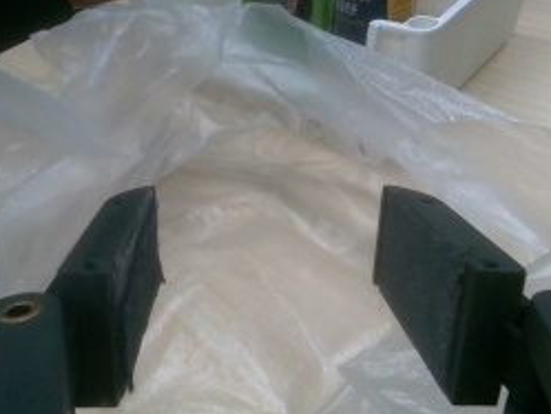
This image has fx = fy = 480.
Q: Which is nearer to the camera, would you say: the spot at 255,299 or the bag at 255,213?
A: spot at 255,299
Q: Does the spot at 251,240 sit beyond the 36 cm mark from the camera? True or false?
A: false
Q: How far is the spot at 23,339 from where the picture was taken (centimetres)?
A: 5.9
